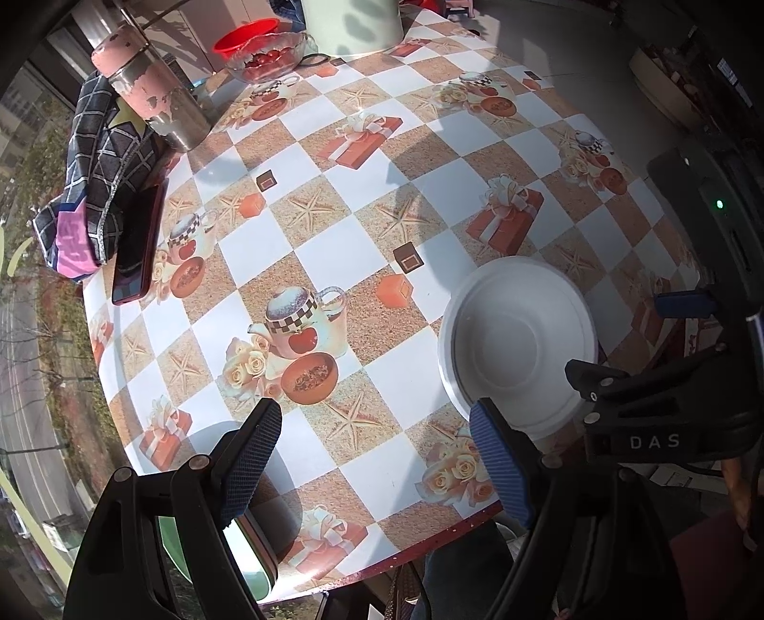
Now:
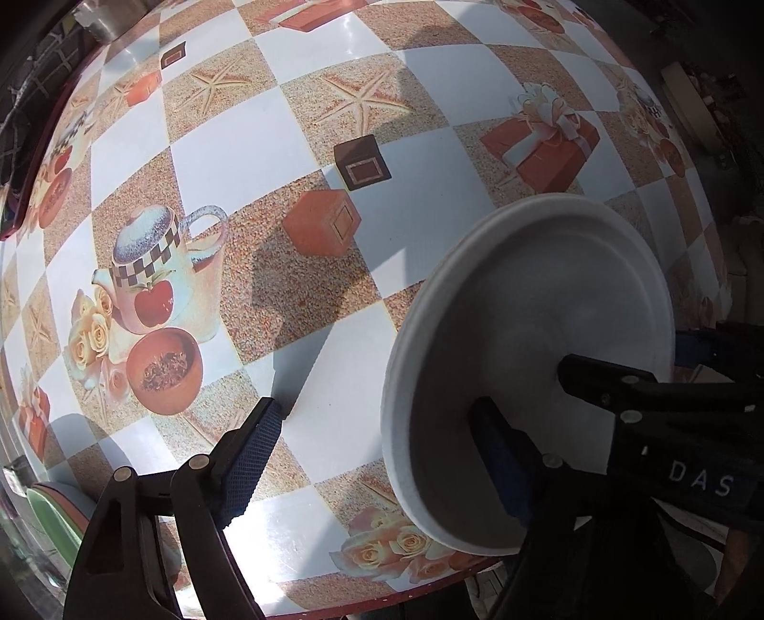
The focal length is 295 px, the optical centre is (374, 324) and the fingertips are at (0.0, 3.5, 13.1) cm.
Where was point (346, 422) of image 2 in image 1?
[419, 390]
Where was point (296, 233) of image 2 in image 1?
[383, 298]
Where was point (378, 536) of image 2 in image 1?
[444, 465]
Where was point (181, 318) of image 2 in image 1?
[323, 346]
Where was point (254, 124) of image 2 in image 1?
[346, 239]
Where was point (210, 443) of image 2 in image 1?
[342, 416]
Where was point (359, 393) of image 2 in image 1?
[423, 373]
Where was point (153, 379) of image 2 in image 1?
[303, 384]
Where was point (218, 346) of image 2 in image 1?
[347, 359]
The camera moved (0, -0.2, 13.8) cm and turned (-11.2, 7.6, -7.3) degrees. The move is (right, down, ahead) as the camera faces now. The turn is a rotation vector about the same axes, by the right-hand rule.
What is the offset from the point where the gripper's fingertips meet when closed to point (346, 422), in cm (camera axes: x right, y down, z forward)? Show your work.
Match in image 1: (419, 390)
Lens distortion: too large to triangulate
Estimated depth ≈ 13.2 cm
Right of the camera ≈ -1.3 cm
Down from the camera ≈ 4.6 cm
Offset = (right, down, depth) - fingertips = (-1.3, 4.6, 13.2) - (0.0, 3.5, 13.1) = (-1.3, 1.1, 0.1) cm
Would closing now pinch that exact spot? maybe
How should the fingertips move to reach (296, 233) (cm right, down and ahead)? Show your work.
Match in image 1: (383, 298)
Lens distortion: too large to triangulate
Estimated depth ≈ 12.6 cm
Right of the camera ≈ -3.5 cm
Down from the camera ≈ -4.1 cm
Offset = (right, down, depth) - fingertips = (-3.5, -4.1, 12.6) - (0.0, 3.5, 13.1) = (-3.5, -7.6, -0.5) cm
Would closing now pinch that exact spot? no
